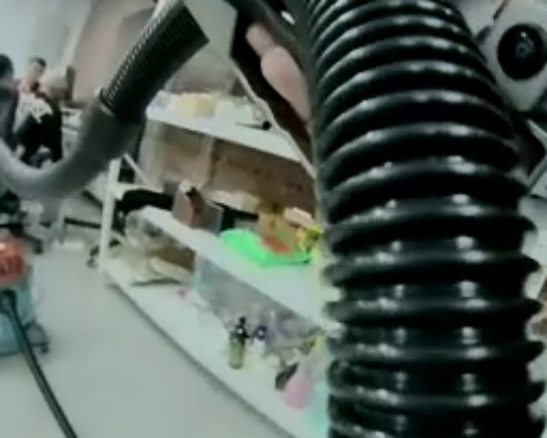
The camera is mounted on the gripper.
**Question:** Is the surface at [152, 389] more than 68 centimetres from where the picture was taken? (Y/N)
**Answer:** Y

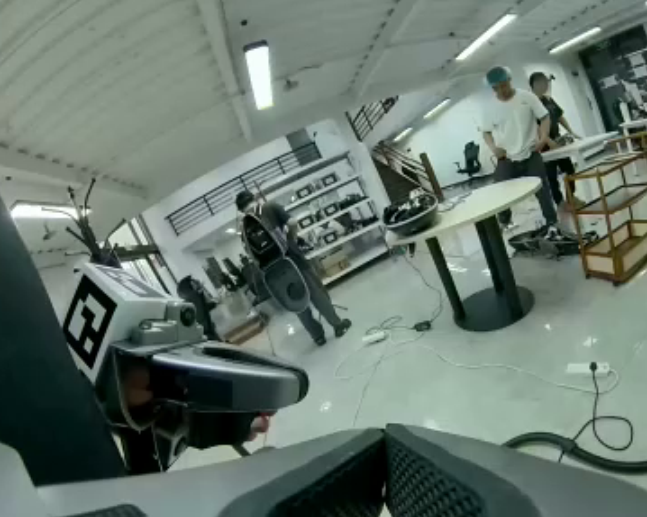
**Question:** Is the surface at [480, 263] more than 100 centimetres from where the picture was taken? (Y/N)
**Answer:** Y

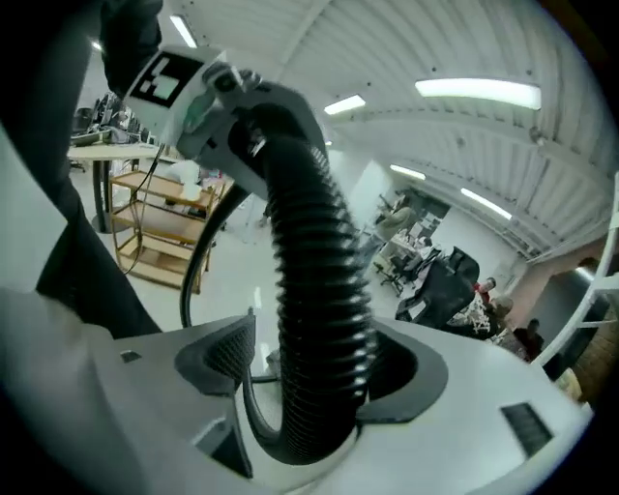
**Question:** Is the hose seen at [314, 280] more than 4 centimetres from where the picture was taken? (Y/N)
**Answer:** Y

